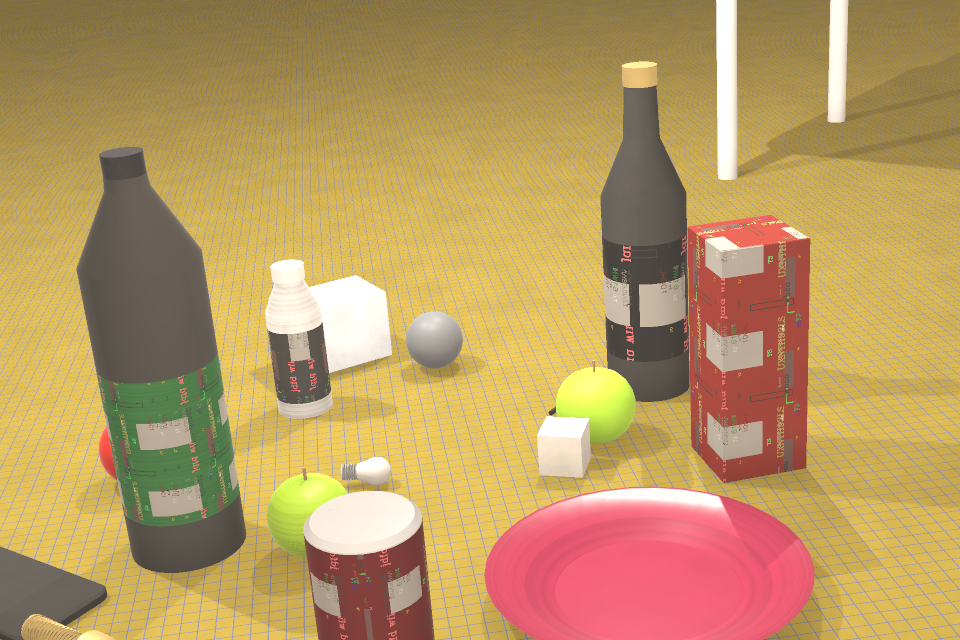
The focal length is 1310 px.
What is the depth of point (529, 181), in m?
1.94
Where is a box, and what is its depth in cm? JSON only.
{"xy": [749, 346], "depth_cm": 100.5}
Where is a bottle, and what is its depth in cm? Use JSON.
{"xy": [297, 344], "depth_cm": 119.1}
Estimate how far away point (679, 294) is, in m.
1.17
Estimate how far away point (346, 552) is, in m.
0.78
